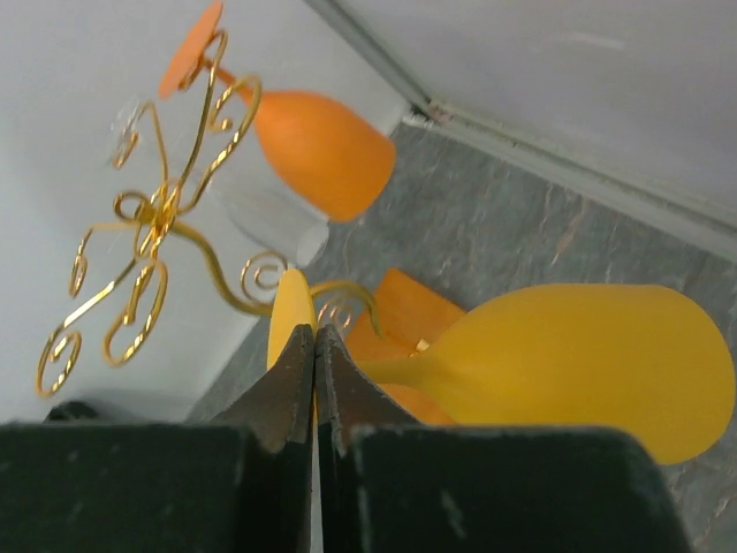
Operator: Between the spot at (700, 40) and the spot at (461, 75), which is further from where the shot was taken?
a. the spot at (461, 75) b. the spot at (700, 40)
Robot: a
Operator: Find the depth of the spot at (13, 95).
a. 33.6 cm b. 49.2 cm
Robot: b
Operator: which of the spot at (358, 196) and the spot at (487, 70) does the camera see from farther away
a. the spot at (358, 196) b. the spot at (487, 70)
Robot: b
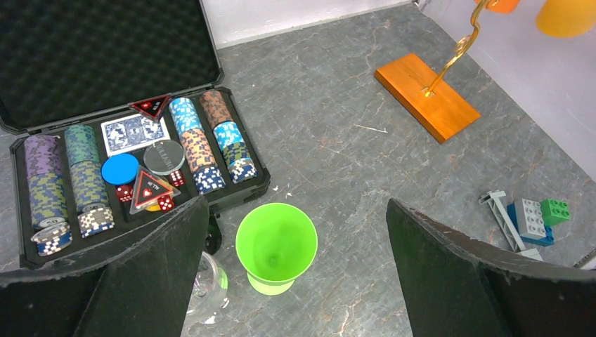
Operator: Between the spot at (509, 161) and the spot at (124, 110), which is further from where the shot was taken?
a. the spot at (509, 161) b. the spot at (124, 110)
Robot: a
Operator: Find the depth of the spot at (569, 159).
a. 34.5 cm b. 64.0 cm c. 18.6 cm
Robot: b
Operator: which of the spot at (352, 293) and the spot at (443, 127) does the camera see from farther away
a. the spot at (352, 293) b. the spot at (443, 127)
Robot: b
